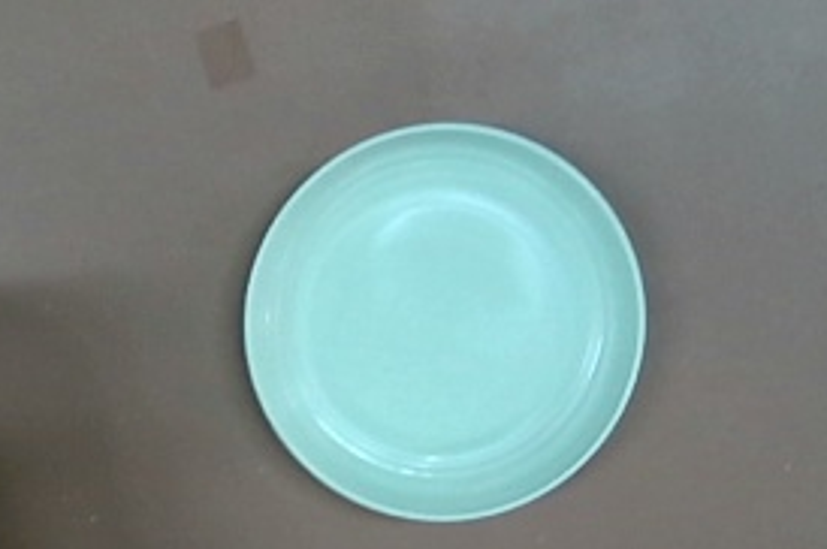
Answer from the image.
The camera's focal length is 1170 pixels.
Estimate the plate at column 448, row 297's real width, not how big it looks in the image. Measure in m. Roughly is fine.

The estimated width of the plate at column 448, row 297 is 0.20m.

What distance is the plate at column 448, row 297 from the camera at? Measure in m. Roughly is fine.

The estimated depth of the plate at column 448, row 297 from the camera is 0.60m.

